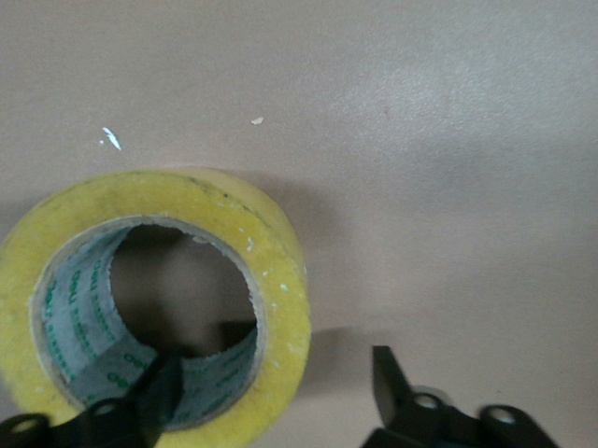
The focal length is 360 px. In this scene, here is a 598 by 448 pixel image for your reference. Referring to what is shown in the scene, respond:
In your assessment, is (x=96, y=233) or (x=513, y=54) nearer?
(x=96, y=233)

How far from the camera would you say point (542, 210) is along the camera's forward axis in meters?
0.157

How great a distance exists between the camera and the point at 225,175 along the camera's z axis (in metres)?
0.143

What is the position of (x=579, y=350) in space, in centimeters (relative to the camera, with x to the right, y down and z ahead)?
(13.1, 5.9, 16.8)

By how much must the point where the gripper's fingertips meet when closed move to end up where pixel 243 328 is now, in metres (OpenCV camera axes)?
(-0.016, -0.012, 0.004)

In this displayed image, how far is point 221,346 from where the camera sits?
6.66 inches

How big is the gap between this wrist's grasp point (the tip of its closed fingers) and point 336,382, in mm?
31

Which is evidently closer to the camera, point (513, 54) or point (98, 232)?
point (98, 232)

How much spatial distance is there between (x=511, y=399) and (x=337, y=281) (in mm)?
105

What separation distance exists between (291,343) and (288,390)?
1.9 centimetres

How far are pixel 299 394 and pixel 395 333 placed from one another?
54mm

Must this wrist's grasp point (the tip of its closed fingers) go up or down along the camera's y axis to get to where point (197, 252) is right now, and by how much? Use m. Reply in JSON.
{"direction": "up", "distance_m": 0.048}

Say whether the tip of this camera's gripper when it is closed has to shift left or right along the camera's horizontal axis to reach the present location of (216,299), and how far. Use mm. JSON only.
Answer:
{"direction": "left", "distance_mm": 28}

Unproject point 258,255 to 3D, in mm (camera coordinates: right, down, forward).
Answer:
(-14, 10, 119)

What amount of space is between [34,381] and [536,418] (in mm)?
217

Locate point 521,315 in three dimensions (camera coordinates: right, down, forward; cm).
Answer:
(10.2, 4.1, 16.5)

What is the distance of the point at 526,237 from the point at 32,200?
21.6 cm

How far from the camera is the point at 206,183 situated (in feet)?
0.376

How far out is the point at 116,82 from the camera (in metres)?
0.145

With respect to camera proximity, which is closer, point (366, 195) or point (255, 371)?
point (255, 371)

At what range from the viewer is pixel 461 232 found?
15.8 centimetres

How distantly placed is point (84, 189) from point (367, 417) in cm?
15.5

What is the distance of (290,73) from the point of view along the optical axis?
14.6 cm

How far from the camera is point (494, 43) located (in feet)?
0.477

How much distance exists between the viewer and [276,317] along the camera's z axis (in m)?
0.122
